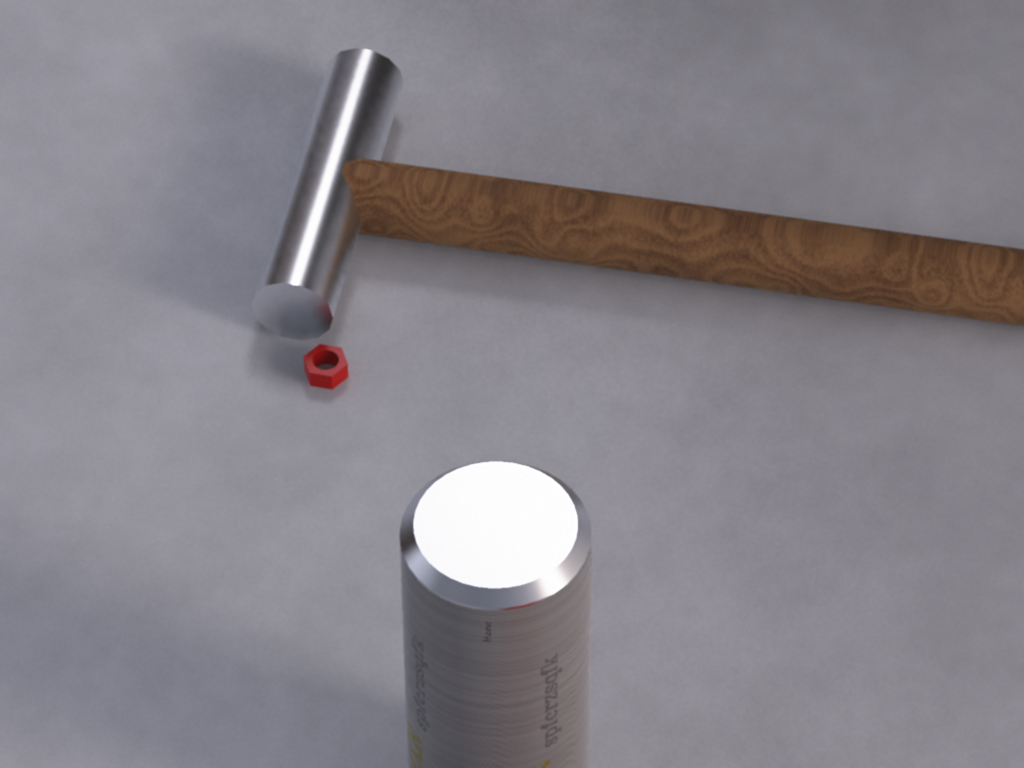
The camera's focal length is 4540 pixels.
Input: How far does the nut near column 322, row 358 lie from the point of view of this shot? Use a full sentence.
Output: By my estimate, the nut near column 322, row 358 is 4.8 feet from the camera.
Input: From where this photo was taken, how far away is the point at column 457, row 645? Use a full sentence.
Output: The z-distance from the camera to the point at column 457, row 645 is 4.1 feet.
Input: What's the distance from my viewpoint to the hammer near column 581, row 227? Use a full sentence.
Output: In camera coordinates, the hammer near column 581, row 227 has a depth of 4.9 feet.
